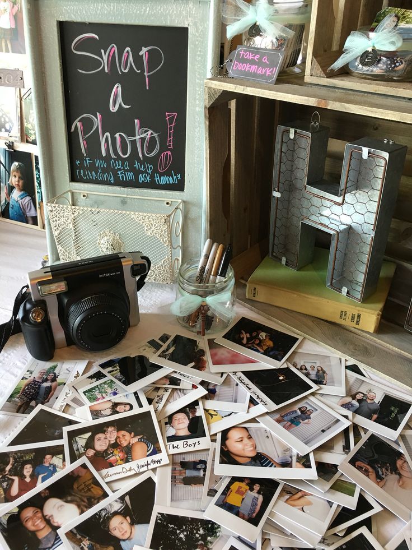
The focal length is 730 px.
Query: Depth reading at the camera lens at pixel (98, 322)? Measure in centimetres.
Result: 95.6 centimetres
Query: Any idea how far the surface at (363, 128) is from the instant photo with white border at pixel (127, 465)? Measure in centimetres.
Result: 59.0 centimetres
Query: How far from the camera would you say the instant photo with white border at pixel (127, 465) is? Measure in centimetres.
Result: 82.7 centimetres
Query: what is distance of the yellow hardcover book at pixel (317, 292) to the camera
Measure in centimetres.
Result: 105.8 centimetres
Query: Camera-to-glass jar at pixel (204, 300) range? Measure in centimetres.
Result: 101.5 centimetres
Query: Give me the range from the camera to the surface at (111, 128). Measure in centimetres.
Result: 110.5 centimetres
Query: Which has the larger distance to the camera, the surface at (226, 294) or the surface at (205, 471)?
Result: The surface at (226, 294)
